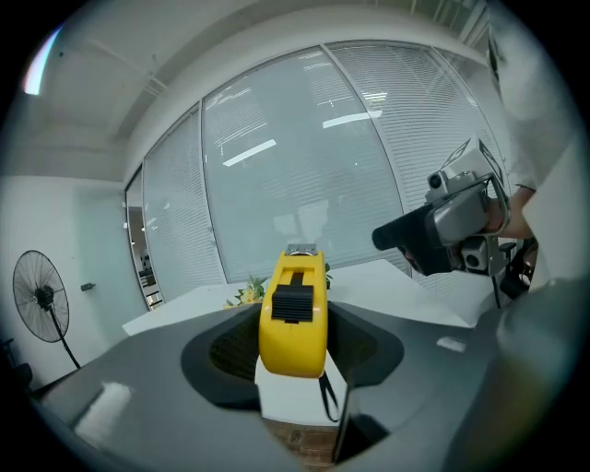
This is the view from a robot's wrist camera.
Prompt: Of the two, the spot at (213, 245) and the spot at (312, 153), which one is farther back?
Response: the spot at (213, 245)

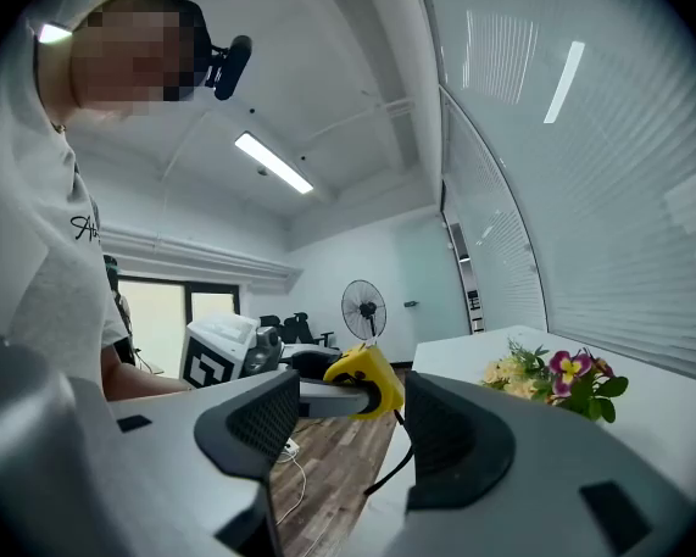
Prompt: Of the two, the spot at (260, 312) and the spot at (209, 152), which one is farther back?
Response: the spot at (260, 312)

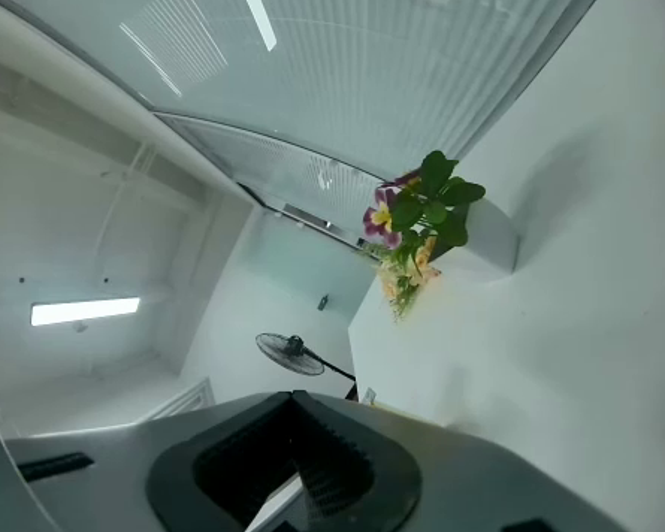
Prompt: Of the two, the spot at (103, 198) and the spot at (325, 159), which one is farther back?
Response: the spot at (103, 198)

